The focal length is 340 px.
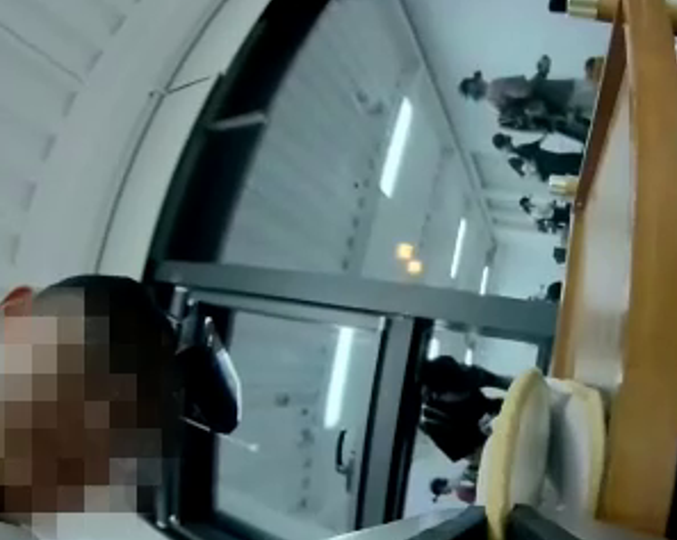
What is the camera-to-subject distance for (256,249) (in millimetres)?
3067

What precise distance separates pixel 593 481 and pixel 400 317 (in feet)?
2.435

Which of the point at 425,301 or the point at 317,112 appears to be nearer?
the point at 425,301

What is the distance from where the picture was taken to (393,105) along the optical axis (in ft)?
13.703

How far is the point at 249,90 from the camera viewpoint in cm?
185.7

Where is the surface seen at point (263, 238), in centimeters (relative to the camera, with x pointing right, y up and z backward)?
(-62.4, 26.6, -312.0)

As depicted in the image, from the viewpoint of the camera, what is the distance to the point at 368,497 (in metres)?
0.739

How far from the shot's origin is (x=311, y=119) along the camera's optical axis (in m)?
3.390

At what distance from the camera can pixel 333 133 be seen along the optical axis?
12.037 ft

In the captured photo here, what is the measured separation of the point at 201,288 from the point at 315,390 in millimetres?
503

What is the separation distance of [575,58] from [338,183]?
132.17 inches

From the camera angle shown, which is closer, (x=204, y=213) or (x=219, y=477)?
(x=219, y=477)

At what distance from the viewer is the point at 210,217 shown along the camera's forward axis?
1.712m

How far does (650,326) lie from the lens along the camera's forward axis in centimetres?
7.5

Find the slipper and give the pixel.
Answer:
[529, 438]

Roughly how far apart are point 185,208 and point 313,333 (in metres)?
1.080

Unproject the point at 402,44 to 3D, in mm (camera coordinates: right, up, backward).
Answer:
(597, 2978, -4379)
